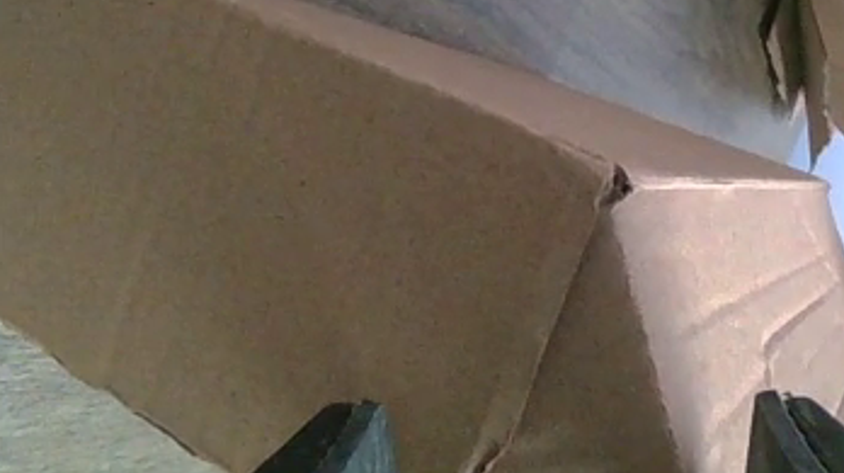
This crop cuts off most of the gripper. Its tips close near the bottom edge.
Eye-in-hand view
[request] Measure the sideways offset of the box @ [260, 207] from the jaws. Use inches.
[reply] 1.4 in to the left
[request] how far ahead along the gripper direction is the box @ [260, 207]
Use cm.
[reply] 2.4 cm
